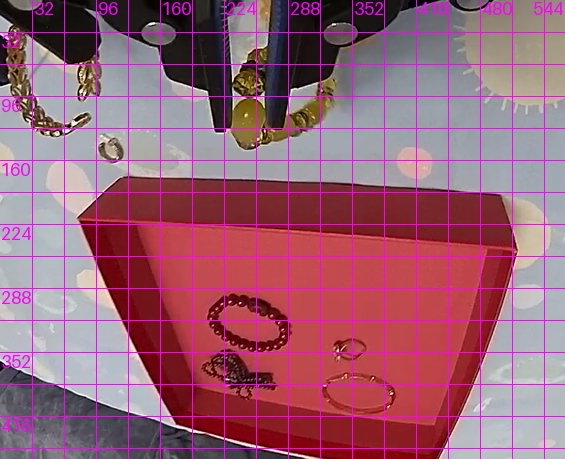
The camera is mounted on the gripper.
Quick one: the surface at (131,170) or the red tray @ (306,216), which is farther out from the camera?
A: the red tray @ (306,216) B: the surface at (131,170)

B

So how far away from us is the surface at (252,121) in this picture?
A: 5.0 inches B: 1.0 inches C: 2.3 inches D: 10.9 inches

A

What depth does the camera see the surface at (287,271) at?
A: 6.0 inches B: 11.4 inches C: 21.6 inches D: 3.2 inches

B

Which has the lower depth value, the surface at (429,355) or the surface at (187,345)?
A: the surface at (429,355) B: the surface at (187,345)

A

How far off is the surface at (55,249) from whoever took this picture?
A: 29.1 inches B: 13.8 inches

B

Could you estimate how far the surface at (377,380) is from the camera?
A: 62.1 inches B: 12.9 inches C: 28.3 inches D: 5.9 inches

B

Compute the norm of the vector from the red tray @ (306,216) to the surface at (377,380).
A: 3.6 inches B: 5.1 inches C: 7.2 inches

C

